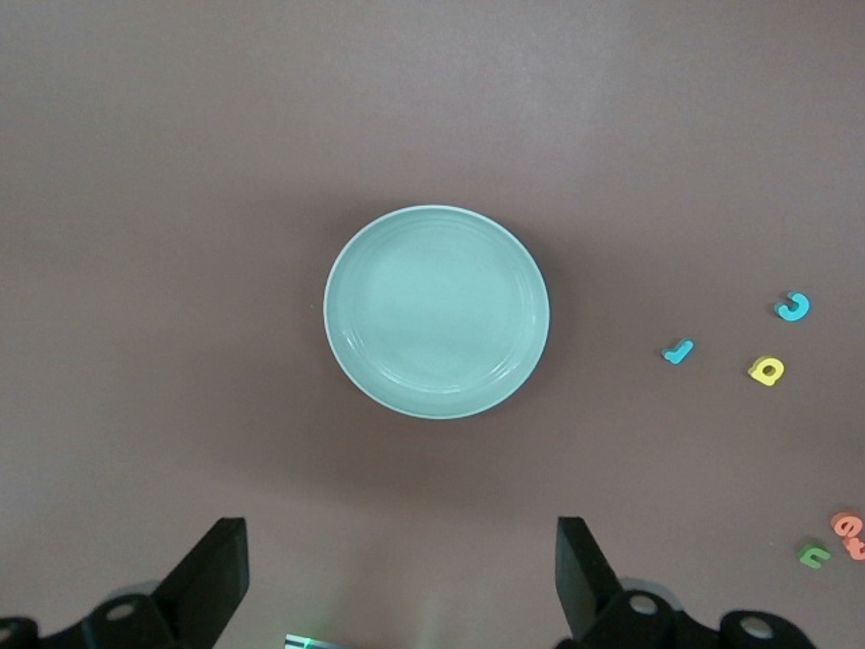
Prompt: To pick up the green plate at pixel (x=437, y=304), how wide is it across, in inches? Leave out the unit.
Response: 7.7

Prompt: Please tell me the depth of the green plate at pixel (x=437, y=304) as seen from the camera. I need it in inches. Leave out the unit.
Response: 18.6

